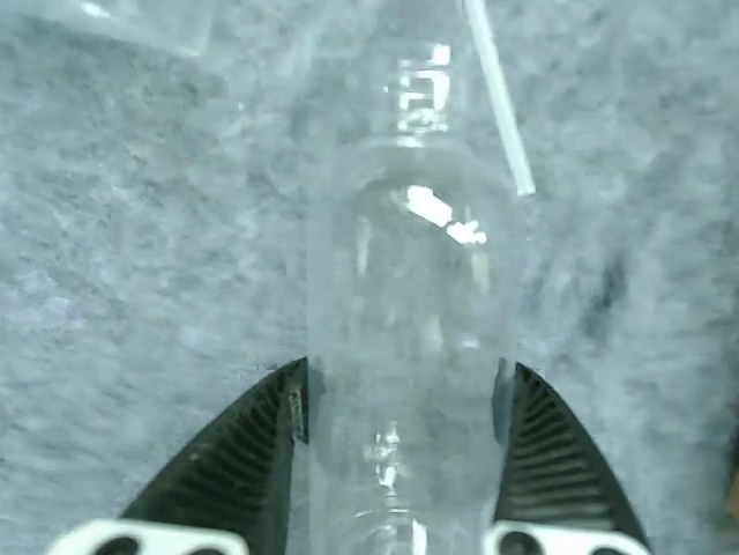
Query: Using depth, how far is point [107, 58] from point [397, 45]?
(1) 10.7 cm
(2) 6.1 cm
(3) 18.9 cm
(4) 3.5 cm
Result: 2
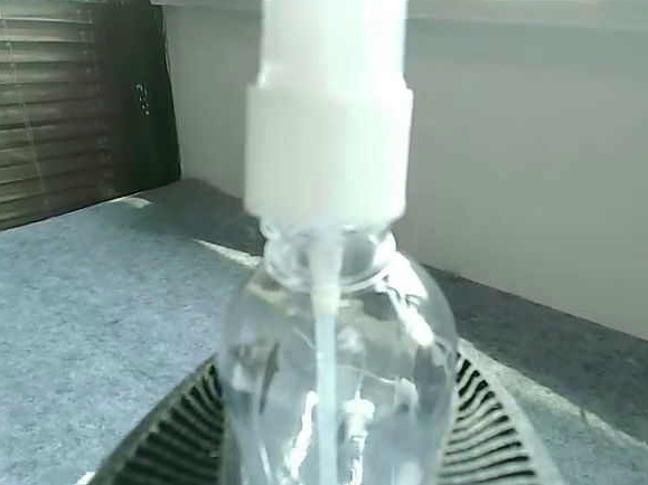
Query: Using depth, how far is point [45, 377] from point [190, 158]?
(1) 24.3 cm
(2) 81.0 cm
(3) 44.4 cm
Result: 3
